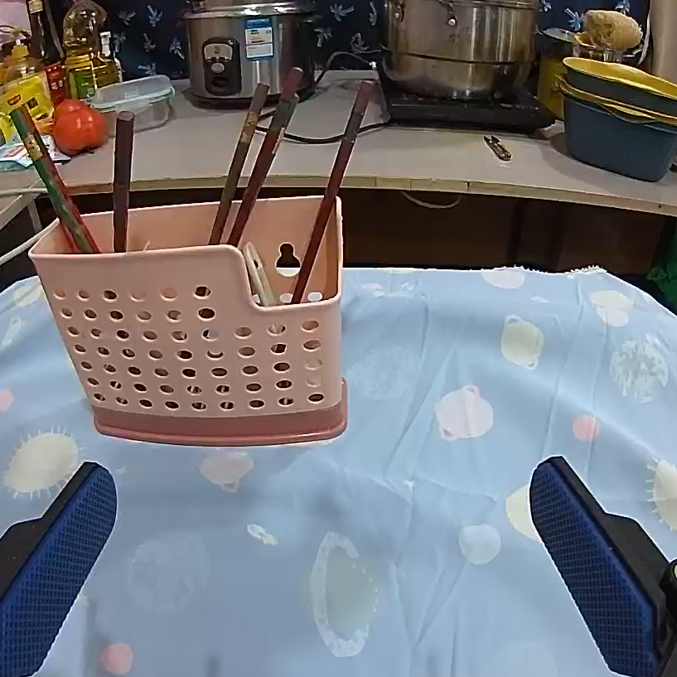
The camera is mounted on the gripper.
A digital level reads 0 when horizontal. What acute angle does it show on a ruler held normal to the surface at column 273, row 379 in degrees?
About 5°
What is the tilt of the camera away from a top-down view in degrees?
About 48°
